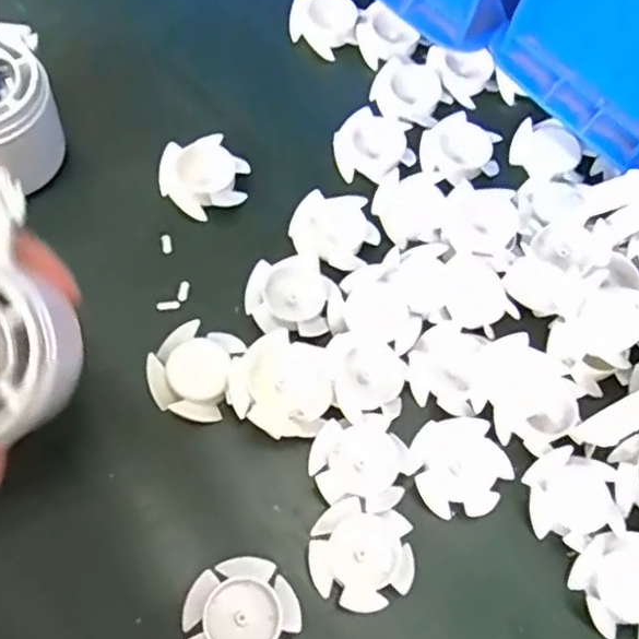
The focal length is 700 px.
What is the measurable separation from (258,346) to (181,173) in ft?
0.32

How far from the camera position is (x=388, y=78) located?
0.37 m

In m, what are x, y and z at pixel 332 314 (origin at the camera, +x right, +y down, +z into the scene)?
(0.006, -0.002, 0.309)

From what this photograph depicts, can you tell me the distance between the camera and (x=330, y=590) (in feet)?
0.88

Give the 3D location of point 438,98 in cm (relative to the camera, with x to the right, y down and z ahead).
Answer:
(6.3, -11.7, 37.2)

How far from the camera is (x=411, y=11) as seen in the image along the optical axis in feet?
1.27

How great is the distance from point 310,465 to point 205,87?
7.97 inches

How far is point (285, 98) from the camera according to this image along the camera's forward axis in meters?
0.37

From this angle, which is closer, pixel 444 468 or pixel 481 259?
pixel 444 468

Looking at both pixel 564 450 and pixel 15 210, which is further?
pixel 564 450

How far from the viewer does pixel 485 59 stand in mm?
383

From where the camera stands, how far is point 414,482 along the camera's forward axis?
288 mm

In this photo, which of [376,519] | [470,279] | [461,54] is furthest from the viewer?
[461,54]

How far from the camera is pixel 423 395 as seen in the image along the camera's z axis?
306 mm

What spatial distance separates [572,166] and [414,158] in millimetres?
82

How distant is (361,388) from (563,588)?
0.375 ft

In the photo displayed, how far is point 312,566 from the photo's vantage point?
0.27 m

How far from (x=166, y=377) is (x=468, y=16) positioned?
0.24 m

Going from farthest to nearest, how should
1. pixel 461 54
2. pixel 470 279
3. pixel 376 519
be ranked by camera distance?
pixel 461 54
pixel 470 279
pixel 376 519

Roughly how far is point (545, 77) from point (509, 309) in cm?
12.5

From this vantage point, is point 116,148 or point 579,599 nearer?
point 579,599

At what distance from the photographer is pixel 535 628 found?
10.76 inches

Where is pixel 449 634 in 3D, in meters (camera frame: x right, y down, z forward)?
(0.051, 0.122, 0.269)
